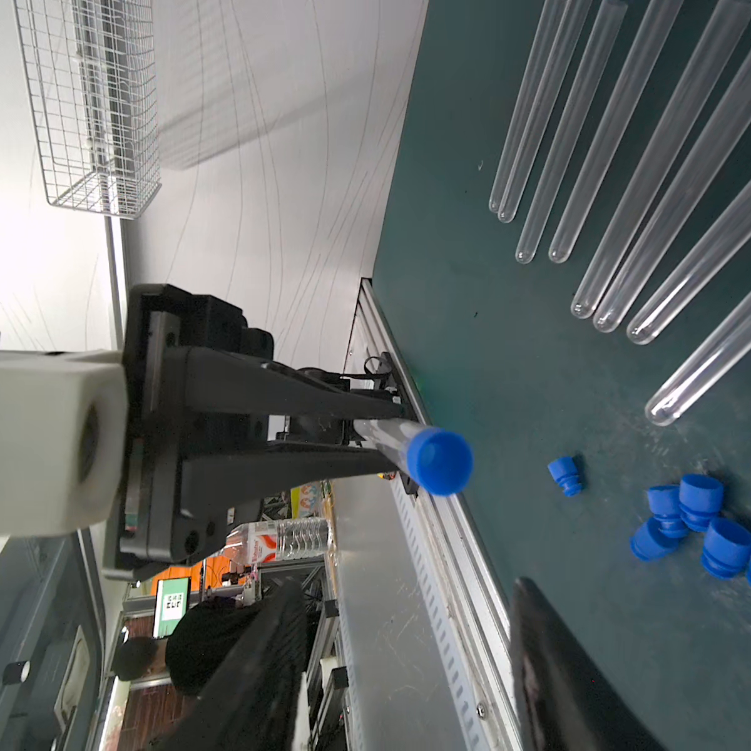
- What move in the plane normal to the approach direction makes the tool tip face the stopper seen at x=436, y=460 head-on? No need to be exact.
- 1 centimeter to the right; 2 centimeters up.
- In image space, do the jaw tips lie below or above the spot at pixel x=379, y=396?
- In the picture, the jaw tips are below the spot at pixel x=379, y=396.
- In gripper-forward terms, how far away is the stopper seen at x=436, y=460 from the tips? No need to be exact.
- 2 centimeters.
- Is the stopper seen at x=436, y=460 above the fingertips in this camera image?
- Yes.
